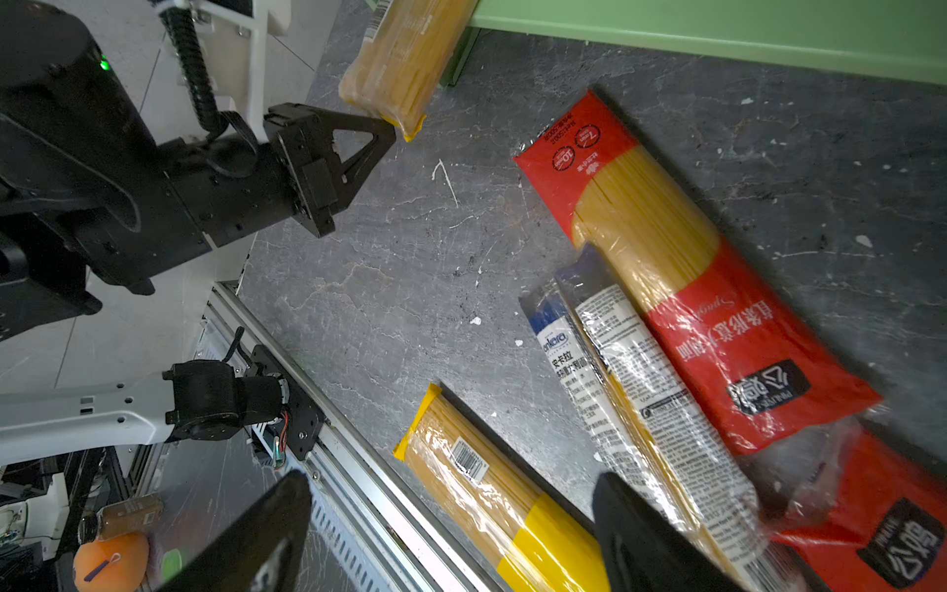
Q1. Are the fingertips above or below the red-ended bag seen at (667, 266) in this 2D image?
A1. Below.

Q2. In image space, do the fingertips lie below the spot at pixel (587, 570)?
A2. No.

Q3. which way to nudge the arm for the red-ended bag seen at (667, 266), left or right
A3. Right.

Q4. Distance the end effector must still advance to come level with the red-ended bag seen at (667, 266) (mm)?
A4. ~166 millimetres.

